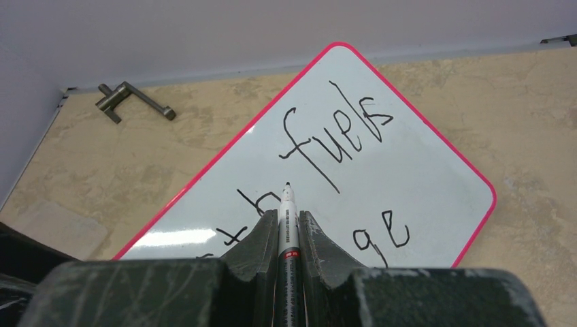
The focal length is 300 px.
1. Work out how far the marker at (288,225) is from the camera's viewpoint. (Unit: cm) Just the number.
12.5
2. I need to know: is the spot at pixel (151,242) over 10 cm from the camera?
Yes.
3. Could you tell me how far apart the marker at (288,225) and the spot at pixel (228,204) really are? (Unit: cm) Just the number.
20.1
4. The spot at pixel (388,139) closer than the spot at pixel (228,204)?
No.
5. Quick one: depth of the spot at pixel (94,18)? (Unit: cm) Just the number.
58.8
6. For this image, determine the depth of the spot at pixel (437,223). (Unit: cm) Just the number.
35.9
